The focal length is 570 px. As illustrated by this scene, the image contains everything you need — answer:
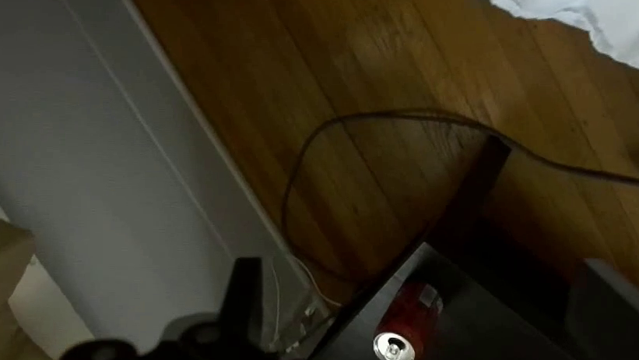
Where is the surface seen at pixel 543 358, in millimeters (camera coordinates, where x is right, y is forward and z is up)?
(304, 768, -242)

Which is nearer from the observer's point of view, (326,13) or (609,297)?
(609,297)

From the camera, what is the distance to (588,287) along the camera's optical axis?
14.8 cm

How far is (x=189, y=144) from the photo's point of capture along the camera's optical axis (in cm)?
138.4

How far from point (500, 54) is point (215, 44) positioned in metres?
0.659

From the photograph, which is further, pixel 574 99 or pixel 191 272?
pixel 191 272

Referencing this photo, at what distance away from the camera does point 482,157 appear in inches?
43.17

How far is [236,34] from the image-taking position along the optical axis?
134.8 cm

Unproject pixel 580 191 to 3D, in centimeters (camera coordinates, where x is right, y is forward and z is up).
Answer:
(50.6, 112.3, -2.3)

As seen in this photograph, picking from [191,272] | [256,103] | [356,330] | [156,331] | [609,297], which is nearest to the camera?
[609,297]

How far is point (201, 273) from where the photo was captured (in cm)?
121.8

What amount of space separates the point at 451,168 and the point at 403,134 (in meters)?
0.125

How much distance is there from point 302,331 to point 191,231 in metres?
0.331

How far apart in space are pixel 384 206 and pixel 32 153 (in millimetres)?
744

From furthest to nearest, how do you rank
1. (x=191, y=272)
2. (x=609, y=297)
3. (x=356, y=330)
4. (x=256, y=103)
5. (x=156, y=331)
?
(x=256, y=103), (x=191, y=272), (x=156, y=331), (x=356, y=330), (x=609, y=297)

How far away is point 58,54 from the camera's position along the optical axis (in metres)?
1.201

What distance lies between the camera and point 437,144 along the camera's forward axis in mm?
1219

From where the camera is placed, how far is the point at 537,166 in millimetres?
1144

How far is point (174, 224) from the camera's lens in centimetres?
122.5

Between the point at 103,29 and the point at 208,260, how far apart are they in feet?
1.958

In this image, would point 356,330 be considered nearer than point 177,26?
Yes

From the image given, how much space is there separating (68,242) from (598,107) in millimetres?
977

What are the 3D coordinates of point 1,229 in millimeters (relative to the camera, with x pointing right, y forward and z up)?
(-409, 725, -64)
